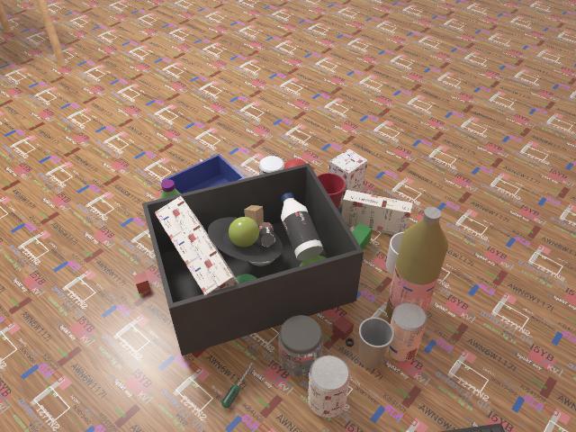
Measured in 3D, the distance from the box near x=195, y=247 to the bottle near x=300, y=229 is 23.6 centimetres.
The width across the box near x=195, y=247 works out to 6.5 centimetres.
In this image, the depth of the box near x=195, y=247 is roughly 105.6 centimetres.
